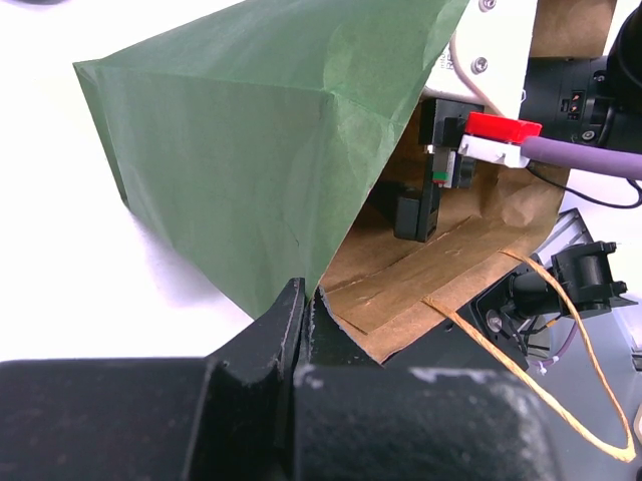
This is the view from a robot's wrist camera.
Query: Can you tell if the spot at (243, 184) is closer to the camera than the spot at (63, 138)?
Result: Yep.
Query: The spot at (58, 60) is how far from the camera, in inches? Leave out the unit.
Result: 12.9
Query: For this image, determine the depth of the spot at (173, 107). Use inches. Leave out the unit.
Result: 7.0
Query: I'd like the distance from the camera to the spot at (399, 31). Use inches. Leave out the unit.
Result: 4.5
